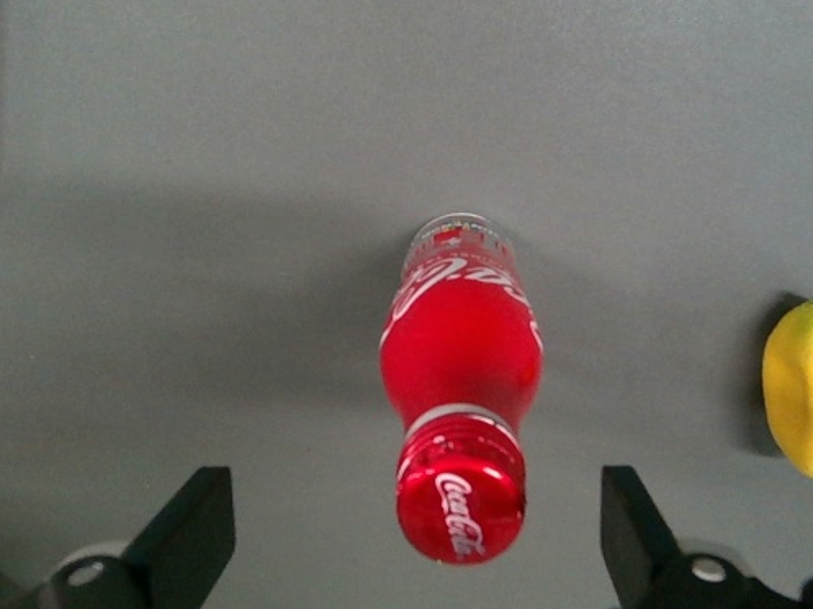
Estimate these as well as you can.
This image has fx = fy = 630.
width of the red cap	2 cm.
